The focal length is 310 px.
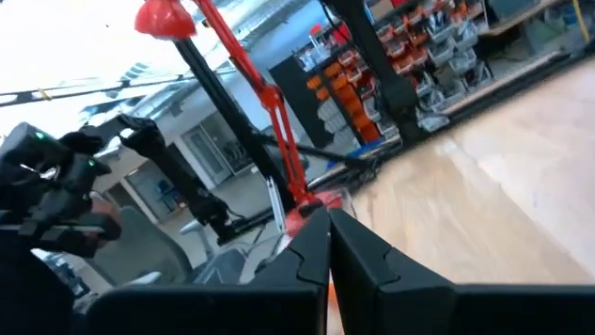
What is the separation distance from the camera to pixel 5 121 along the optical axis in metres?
2.97

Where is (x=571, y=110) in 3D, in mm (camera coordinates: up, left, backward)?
(90, -433, -476)

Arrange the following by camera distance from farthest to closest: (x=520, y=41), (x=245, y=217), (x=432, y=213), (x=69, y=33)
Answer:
(x=69, y=33) > (x=520, y=41) > (x=245, y=217) > (x=432, y=213)

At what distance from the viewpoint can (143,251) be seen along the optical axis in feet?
5.68

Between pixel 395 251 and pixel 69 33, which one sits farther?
pixel 69 33

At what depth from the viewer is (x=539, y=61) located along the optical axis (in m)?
0.68

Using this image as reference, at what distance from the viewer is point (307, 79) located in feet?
9.50

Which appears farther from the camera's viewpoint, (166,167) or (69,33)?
(69,33)

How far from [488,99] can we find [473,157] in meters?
0.25

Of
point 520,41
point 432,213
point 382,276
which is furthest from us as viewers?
point 520,41

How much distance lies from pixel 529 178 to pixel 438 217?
12.4 cm

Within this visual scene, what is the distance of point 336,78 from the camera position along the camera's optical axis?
109.01 inches

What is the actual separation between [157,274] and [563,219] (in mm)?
1429

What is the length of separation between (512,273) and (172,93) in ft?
15.85

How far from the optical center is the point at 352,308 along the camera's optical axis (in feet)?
0.24

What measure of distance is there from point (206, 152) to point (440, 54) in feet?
11.57

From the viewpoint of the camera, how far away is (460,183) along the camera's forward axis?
1.573 feet

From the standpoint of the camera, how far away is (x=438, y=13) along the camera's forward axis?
6.892 feet

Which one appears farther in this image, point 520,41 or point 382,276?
point 520,41

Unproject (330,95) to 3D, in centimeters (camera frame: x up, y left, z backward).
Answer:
(67.8, -30.9, -287.1)

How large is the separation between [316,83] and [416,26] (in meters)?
1.02

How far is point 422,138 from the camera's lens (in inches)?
28.11

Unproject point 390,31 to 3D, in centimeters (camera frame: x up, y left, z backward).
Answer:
(97.6, -66.8, -217.6)
